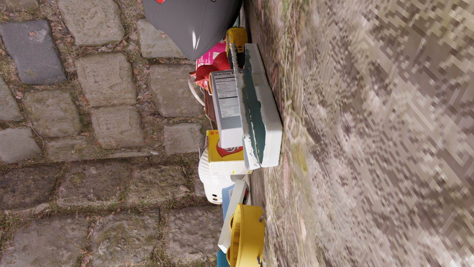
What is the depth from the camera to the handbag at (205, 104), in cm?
103.7
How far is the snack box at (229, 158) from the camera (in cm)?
61.7
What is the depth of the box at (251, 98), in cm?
45.2
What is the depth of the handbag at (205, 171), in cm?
97.1
